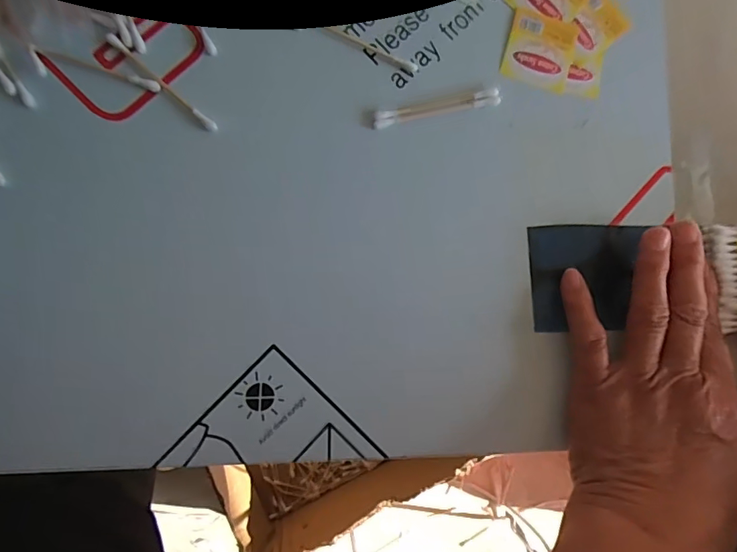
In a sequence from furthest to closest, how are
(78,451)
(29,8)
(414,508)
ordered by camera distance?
(414,508)
(78,451)
(29,8)

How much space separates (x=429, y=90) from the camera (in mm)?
276

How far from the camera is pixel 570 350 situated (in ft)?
0.87

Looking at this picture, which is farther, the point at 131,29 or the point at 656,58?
the point at 656,58

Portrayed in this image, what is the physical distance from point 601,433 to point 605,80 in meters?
0.20

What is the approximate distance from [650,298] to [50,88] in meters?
0.33

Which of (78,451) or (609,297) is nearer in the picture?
(609,297)

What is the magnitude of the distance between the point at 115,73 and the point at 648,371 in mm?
314

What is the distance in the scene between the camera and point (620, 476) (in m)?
0.23

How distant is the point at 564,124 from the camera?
286mm

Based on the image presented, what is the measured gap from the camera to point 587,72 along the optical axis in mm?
288

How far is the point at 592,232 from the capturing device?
0.926 feet

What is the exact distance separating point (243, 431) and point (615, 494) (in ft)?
0.59

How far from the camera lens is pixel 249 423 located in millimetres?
247

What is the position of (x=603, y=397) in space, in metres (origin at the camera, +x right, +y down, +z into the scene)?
(0.119, 0.062, 0.248)

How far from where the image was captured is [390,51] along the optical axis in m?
0.27

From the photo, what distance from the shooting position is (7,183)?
0.795 ft

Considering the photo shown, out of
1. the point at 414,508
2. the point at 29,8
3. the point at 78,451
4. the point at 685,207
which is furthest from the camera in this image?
the point at 414,508

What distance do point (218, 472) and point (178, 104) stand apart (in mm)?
440

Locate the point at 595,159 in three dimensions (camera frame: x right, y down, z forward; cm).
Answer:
(13.3, -6.8, 28.6)

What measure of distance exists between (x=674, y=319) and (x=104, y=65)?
323mm

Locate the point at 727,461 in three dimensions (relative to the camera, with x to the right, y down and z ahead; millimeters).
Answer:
(167, 87, 227)
